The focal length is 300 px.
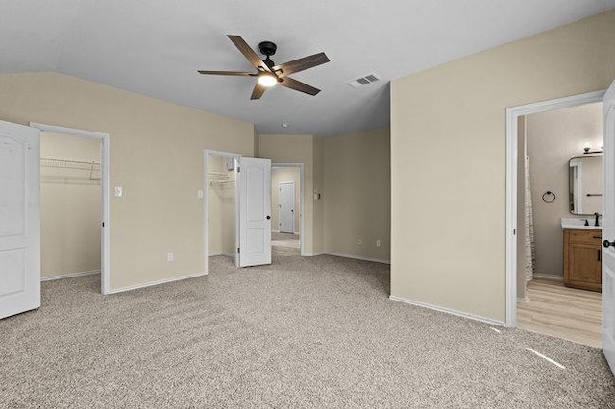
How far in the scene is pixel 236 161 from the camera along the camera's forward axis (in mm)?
5367

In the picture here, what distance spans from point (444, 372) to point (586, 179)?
420 cm

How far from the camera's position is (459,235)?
124 inches

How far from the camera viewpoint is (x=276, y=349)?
93.8 inches

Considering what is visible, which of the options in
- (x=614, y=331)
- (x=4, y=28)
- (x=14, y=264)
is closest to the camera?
(x=614, y=331)

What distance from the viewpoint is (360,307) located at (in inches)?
131

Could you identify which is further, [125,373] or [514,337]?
[514,337]

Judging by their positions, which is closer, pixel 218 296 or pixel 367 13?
pixel 367 13

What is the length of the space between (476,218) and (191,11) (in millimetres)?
3208

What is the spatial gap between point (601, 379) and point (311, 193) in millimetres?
5194

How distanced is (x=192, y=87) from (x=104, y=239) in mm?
2277

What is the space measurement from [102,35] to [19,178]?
1.77 meters

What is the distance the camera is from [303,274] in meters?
4.91

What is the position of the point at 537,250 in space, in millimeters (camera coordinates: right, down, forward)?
(3671, 728, 4723)

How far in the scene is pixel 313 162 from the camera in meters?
6.59

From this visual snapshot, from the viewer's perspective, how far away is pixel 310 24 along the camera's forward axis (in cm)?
251

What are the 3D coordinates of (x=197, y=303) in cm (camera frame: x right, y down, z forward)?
(-129, 117, 347)

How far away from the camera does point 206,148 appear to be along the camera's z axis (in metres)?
4.91

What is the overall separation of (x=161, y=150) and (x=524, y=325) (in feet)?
16.2

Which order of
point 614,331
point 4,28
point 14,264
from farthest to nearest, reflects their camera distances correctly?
point 14,264
point 4,28
point 614,331

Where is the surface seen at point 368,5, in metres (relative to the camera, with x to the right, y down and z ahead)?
(0.47, -1.54, 2.29)

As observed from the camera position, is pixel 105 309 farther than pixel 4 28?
Yes

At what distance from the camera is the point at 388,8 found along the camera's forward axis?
2.31 m
